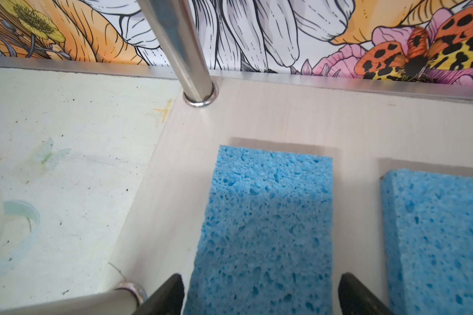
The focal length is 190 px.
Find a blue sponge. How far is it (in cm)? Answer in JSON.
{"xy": [260, 288], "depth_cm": 9.7}
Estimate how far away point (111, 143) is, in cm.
23.2
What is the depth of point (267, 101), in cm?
16.0
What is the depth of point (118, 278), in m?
0.115
